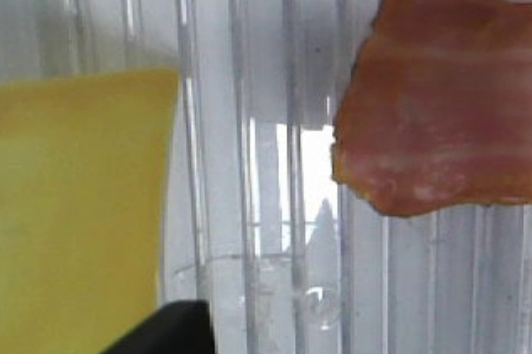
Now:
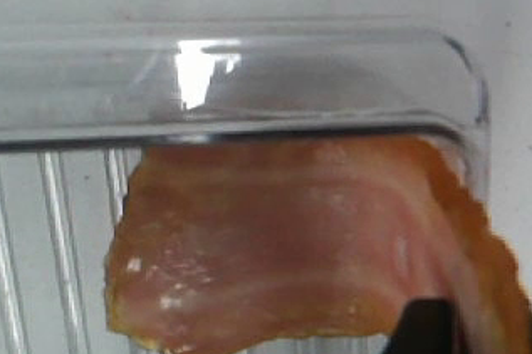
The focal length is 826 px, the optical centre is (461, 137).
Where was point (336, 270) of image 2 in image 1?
[527, 141]
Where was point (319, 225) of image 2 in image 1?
[512, 100]
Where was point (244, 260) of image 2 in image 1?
[445, 127]
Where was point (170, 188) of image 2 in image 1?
[389, 60]
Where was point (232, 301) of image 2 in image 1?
[433, 161]
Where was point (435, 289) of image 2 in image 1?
out of view
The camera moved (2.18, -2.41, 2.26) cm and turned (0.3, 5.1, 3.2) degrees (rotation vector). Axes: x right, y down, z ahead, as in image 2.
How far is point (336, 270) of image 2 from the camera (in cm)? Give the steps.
Match in image 1: (527, 141)
Lens distortion: small
Corrected for the turn = (527, 141) rotated by (-0.3, -5.1, -3.2) degrees = (454, 144)
Shift in y = 144 - 270 = -126 px
Pixels from centre = 144 - 137 = 7 px
Depth = (focal length * move down - pixels from centre * move ahead) / shift = (826 * (-2.41) - 7 * 2.26) / (-126) = (-1990.66 - 15.82) / (-126) = -2006.48 / (-126) = 15.9 cm
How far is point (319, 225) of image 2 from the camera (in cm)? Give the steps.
Match in image 1: (512, 100)
Lens distortion: small
Corrected for the turn = (512, 100) rotated by (-0.3, -5.1, -3.2) degrees = (436, 104)
Shift in y = 104 - 225 = -121 px
Pixels from centre = 104 - 137 = -33 px
Depth = (focal length * move down - pixels from centre * move ahead) / shift = (826 * (-2.41) - (-33) * 2.26) / (-121) = (-1990.66 - (-74.58)) / (-121) = -1916.08 / (-121) = 15.8 cm
